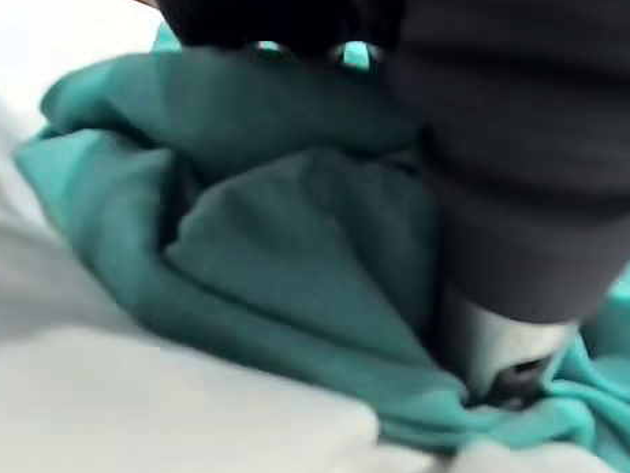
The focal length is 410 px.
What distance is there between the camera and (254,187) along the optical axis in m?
0.07

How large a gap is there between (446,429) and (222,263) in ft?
0.16

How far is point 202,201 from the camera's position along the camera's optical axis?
0.251 ft

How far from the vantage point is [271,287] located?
0.234ft

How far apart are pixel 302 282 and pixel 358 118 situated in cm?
3.0

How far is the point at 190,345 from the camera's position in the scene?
0.07m

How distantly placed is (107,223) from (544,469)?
0.303 ft

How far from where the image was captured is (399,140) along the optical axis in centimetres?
7.1

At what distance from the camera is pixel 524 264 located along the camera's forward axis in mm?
60

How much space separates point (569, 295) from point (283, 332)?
0.05m

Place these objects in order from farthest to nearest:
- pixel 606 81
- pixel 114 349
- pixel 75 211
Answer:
pixel 75 211 > pixel 114 349 > pixel 606 81

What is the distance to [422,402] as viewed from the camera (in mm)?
68

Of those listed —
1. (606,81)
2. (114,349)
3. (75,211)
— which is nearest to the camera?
(606,81)

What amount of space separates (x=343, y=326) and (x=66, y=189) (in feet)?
0.22

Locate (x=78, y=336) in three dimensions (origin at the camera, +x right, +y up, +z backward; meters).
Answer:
(-0.037, -0.016, -0.067)

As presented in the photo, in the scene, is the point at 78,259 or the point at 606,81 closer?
the point at 606,81

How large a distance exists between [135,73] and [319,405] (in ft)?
0.25

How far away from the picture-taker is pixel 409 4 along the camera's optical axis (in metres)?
0.05

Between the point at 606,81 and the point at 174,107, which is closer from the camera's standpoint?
the point at 606,81

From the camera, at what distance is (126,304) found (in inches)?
3.02

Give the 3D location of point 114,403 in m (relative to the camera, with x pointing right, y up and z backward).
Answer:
(-0.028, -0.024, -0.060)

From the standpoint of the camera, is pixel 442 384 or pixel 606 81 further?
pixel 442 384

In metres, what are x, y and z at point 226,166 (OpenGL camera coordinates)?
(-0.017, 0.014, -0.083)
